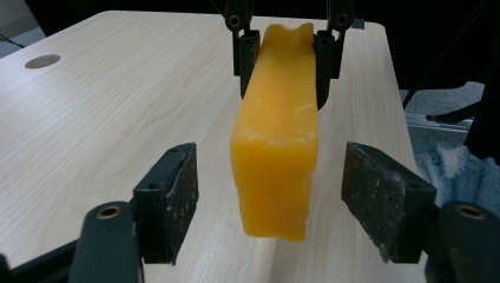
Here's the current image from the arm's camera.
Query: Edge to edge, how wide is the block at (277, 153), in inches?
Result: The true width of the block at (277, 153) is 1.3 inches.
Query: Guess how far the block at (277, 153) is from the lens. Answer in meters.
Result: Measured from the camera, the block at (277, 153) is 0.094 meters away.
